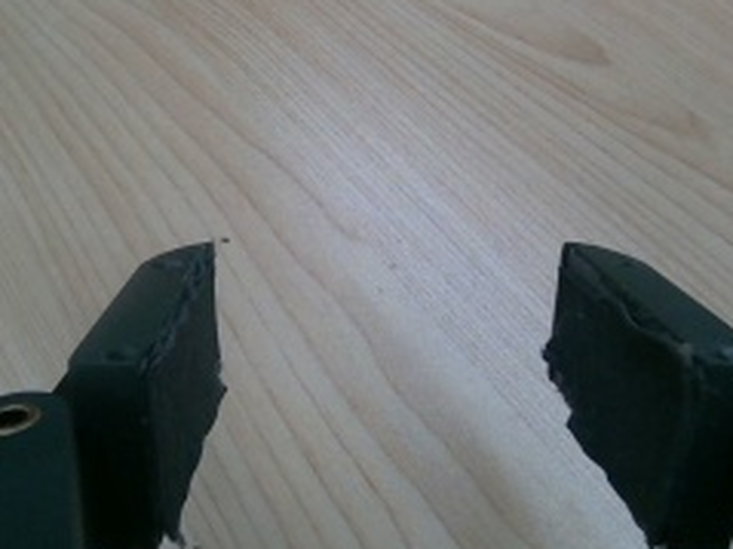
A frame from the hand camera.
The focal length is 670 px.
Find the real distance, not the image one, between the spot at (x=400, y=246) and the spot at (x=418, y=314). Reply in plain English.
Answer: The straight-line distance between the spot at (x=400, y=246) and the spot at (x=418, y=314) is 2.1 cm.
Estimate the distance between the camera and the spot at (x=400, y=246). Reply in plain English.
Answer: The spot at (x=400, y=246) has a depth from the camera of 18.8 cm.
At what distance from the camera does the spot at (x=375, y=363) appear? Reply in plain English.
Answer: The spot at (x=375, y=363) appears at a camera distance of 17.5 cm.
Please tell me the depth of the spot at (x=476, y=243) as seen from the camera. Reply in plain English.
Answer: Measured from the camera, the spot at (x=476, y=243) is 18.5 cm away.
